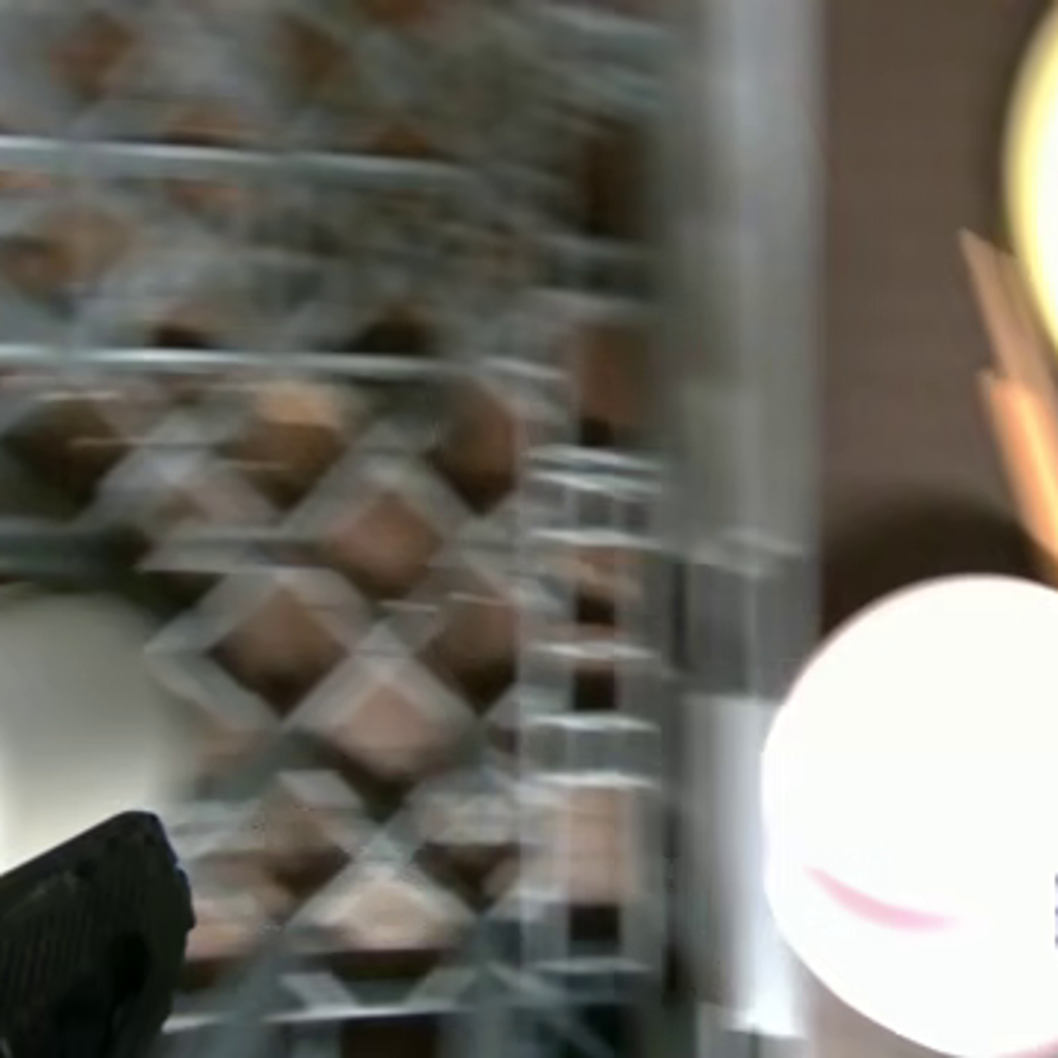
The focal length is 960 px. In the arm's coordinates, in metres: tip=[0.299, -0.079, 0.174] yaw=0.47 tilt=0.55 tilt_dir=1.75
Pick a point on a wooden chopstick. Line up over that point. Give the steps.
Wooden chopstick: at (1021, 398)
Spot straight below the gripper: (511, 692)
Error right in the picture ≈ 0.157 m
Error up in the picture ≈ 0.090 m
Picture right, in the arm's axes = (cos(yaw), sin(yaw)) = (cos(0.47), sin(0.47)) = (0.892, 0.453)
Picture up, in the arm's axes = (-sin(yaw), cos(yaw)) = (-0.453, 0.892)
Move = error right * picture right + error up * picture up = 0.157 * (0.892, 0.453) + 0.090 * (-0.453, 0.892) = (0.099, 0.151) m
Goal = tip + move = (0.299, -0.079) + (0.099, 0.151) = (0.398, 0.072) m
Distance to move = sqrt(0.099^2 + 0.151^2) = 0.181 m
Already lined up (within 0.02 m)? 0.181 >= 0.02, so no
